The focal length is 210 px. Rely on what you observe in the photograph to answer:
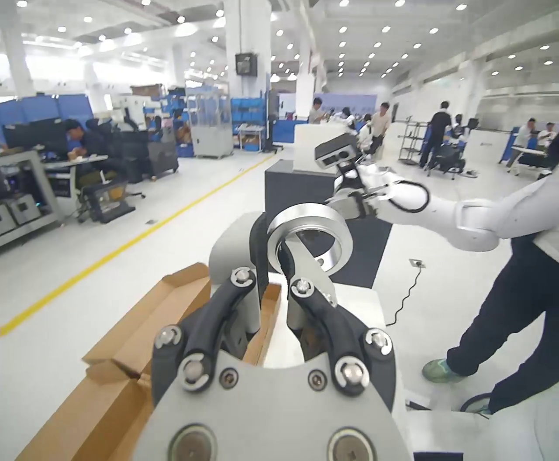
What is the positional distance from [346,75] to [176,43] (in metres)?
5.341

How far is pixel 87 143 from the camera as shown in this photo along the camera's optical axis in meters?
2.496

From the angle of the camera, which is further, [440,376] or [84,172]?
[84,172]

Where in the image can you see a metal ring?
(305, 215)

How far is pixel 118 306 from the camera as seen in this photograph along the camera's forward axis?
145.3 centimetres

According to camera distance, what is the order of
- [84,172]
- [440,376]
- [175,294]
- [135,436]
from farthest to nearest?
[84,172], [440,376], [175,294], [135,436]

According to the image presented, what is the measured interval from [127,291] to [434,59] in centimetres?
913.6

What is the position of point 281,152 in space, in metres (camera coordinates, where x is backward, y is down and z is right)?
(-6.694, -2.608, 0.279)

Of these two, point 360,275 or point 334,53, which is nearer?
point 360,275

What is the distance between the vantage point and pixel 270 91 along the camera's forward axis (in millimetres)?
6180

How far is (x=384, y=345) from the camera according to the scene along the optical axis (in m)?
0.071

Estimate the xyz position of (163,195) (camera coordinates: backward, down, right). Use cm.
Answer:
(-337.2, -61.9, -177.9)

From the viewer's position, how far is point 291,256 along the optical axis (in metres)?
0.106

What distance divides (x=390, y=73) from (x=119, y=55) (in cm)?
835.5

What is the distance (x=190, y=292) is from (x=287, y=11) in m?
7.964

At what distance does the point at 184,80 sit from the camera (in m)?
6.114

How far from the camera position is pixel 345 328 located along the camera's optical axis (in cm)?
7.1

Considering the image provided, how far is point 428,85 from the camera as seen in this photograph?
5725 millimetres
